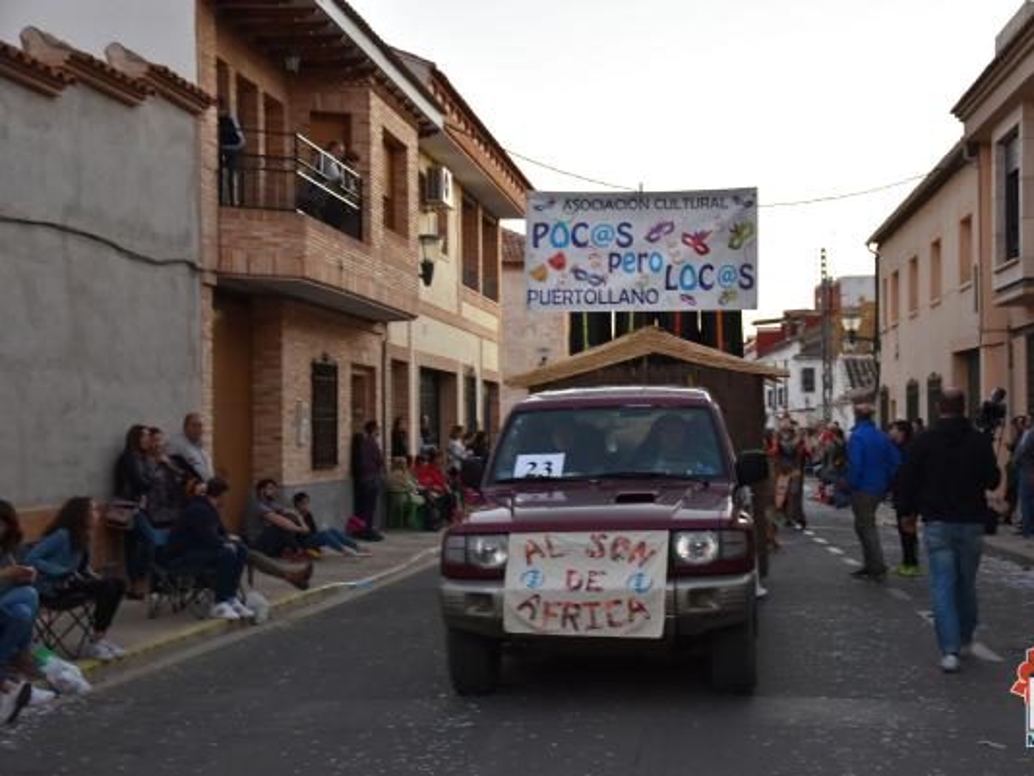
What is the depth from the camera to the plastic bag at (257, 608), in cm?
1138.3
